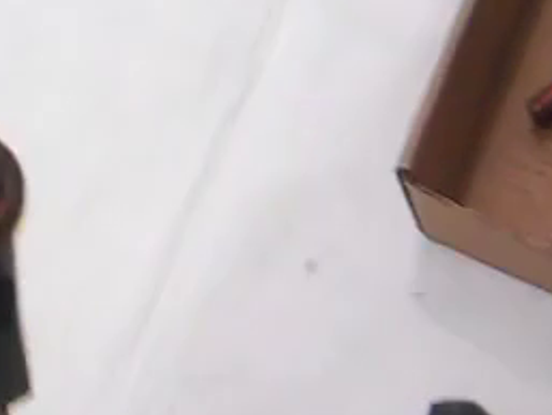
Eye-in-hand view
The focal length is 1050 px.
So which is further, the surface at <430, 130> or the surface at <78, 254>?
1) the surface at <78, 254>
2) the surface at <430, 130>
1)
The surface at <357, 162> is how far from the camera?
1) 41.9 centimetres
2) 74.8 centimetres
1)
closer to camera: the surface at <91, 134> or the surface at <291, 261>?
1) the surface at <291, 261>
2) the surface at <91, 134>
1)
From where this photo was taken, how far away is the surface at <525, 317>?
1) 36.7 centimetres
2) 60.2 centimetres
1)
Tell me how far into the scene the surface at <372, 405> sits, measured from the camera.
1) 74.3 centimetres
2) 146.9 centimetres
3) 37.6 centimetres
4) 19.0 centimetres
3)
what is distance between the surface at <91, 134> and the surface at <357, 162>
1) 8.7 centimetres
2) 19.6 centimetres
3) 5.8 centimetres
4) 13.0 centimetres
4)
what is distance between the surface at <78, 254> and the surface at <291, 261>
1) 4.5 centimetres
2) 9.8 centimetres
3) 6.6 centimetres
2)
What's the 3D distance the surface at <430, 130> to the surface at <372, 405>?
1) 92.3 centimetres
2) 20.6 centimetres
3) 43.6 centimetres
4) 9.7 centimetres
4)
